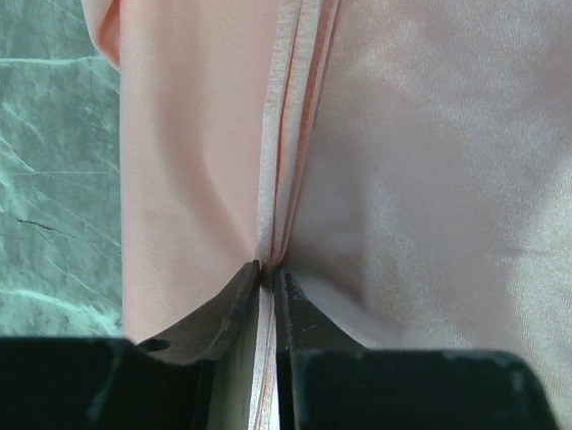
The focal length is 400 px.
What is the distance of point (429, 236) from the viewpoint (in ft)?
0.428

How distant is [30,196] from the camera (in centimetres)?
18.1

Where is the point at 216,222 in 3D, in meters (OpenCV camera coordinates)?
(-0.026, 0.003, 0.151)

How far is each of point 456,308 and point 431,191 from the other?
4.1 cm

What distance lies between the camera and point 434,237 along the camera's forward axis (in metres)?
0.130

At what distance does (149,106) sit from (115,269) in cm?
7.4

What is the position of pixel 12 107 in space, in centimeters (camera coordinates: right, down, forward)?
(-12.1, -4.7, 17.5)

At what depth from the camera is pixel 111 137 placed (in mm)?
164

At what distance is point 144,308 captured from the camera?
168mm

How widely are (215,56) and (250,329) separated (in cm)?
9.3

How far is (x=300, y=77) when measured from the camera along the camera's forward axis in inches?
5.15

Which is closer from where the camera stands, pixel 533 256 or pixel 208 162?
pixel 533 256

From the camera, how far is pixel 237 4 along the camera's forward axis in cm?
13.4

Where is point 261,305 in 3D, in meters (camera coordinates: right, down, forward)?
(-0.009, 0.034, 0.151)

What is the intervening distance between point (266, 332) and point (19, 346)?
4.98 inches

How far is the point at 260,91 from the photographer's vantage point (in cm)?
13.6

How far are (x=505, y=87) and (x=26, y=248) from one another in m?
0.209

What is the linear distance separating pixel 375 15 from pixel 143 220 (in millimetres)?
111

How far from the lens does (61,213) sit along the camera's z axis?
7.03 inches

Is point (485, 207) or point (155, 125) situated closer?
point (485, 207)
